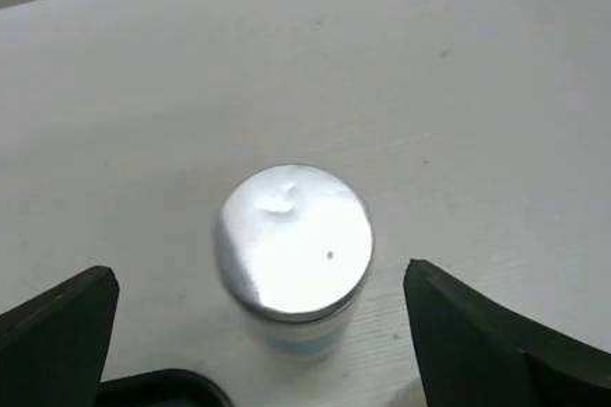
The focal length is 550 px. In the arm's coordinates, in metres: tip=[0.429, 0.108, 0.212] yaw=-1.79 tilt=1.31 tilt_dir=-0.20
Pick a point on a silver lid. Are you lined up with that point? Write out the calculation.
Silver lid: pixel (292, 235)
Going straight down, the gripper lands at: (273, 313)
Offset right in the picture: about 0.007 m
Offset up in the picture: about 0.026 m
Picture right, in the arm's axes = (cos(yaw), sin(yaw)) = (cos(-1.79), sin(-1.79)) = (-0.217, -0.976)
Picture up, in the arm's axes = (-sin(yaw), cos(yaw)) = (0.976, -0.217)
Move = offset right * picture right + offset up * picture up = 0.007 * (-0.217, -0.976) + 0.026 * (0.976, -0.217) = (0.024, -0.012) m
Goal = tip + move = (0.429, 0.108) + (0.024, -0.012) = (0.453, 0.096) m
Distance to move = sqrt(0.024^2 + (-0.012)^2) = 0.027 m
Lined up (within 0.02 m)? 0.027 >= 0.02, so no
